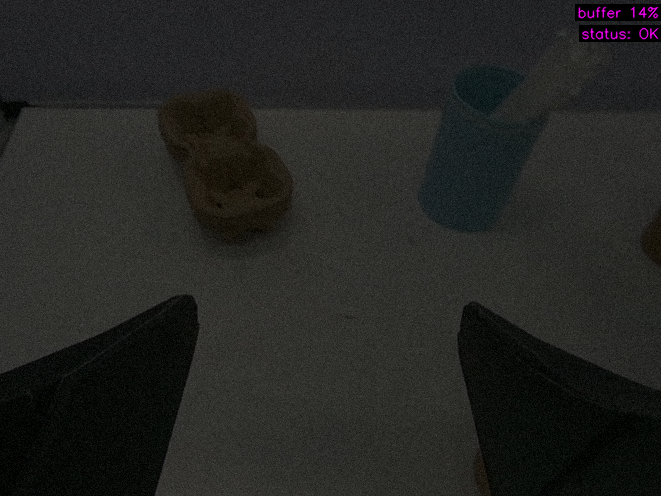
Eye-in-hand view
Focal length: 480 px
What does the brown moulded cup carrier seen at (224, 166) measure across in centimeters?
Maybe 9.3 cm.

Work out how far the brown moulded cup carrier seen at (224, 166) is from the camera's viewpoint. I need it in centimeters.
I'd estimate 51.9 cm.

